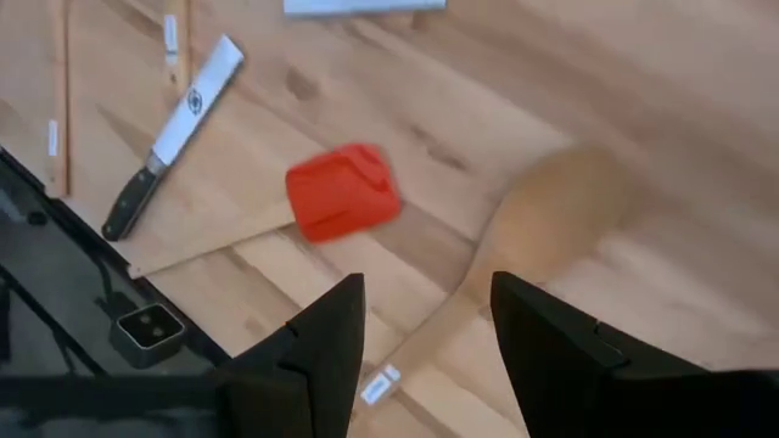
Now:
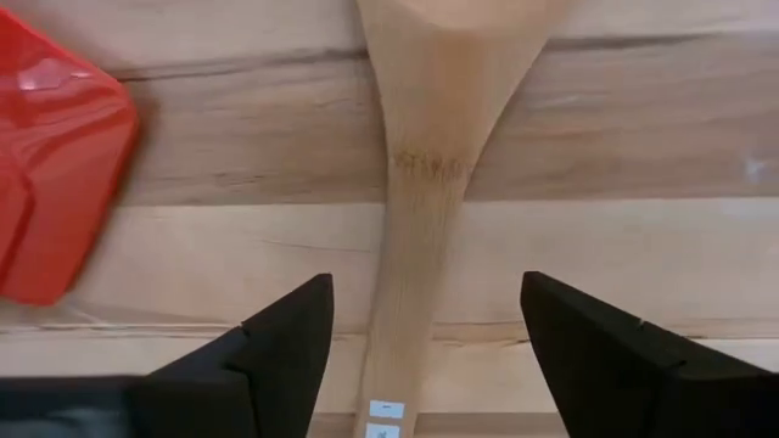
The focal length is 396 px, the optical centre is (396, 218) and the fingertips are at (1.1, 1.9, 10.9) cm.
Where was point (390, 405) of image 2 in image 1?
[395, 371]
